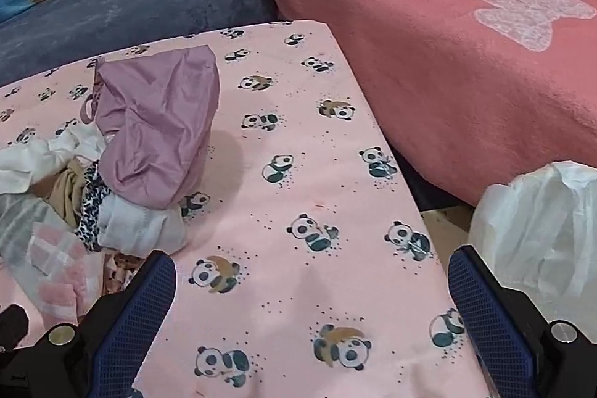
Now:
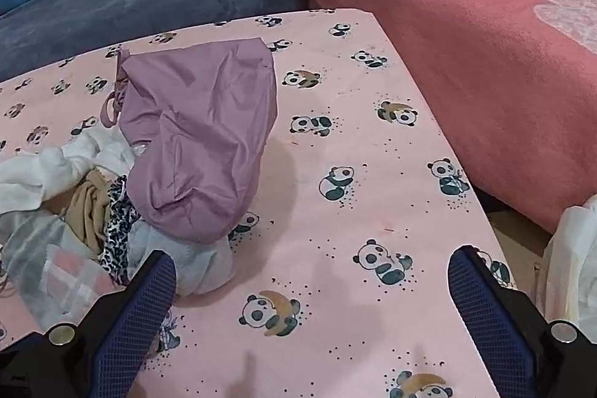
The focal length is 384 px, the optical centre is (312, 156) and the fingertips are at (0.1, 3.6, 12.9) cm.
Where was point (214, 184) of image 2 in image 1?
[166, 161]
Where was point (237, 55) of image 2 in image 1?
[188, 58]
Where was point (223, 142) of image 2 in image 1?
[173, 127]
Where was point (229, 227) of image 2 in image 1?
[178, 196]
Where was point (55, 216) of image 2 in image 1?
[40, 198]
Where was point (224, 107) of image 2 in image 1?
[176, 100]
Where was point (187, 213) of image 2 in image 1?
[144, 184]
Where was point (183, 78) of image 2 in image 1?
[146, 79]
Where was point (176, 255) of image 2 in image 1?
[137, 219]
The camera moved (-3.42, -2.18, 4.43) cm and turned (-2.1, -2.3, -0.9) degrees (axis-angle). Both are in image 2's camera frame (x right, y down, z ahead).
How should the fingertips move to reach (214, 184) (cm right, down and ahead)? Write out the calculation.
Match in image 1: (166, 161)
Lens distortion: small
Corrected for the turn = (166, 161) rotated by (2.1, 2.3, 0.9) degrees = (183, 145)
Shift in y = 145 - 184 = -39 px
Pixels from centre = 145 - 156 = -11 px
Depth = (focal length · move down - pixels from centre · move ahead) / shift = (384 · (-2.18) - (-11) · 4.43) / (-39) = (-837.12 - (-48.73)) / (-39) = -788.39 / (-39) = 20.2 cm
Right of the camera = (x - centre x) · depth / focal length = (214 - 312) · 20.2 / 384 = -5.2 cm
Down from the camera = (y - centre y) · depth / focal length = (184 - 156) · 20.2 / 384 = 1.5 cm
Offset = (right, down, depth) - fingertips = (-5.2, 1.5, 20.2) - (0.1, 3.6, 12.9) = (-5.3, -2.1, 7.3) cm
Between the fingers? no
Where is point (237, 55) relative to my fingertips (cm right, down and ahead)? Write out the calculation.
Match in image 1: (188, 58)
Lens distortion: too large to triangulate
Depth by eye ≈ 21.9 cm
Right of the camera ≈ -4.5 cm
Down from the camera ≈ -6.0 cm
Offset = (right, down, depth) - fingertips = (-4.5, -6.0, 21.9) - (0.1, 3.6, 12.9) = (-4.6, -9.6, 9.0) cm
Between the fingers? no
